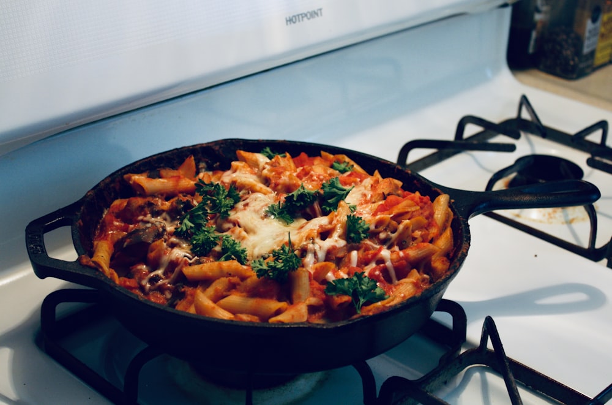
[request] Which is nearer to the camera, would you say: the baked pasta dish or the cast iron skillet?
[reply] The nearer one is the cast iron skillet.
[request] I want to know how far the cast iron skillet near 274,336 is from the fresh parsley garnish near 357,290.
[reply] Somewhere around 77 mm.
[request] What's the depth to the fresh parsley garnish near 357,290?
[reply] It's roughly 685 mm from the lens.
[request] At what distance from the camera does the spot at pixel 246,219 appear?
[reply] Somewhere near 772 mm.
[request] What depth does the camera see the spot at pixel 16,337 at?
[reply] Close to 768 mm.
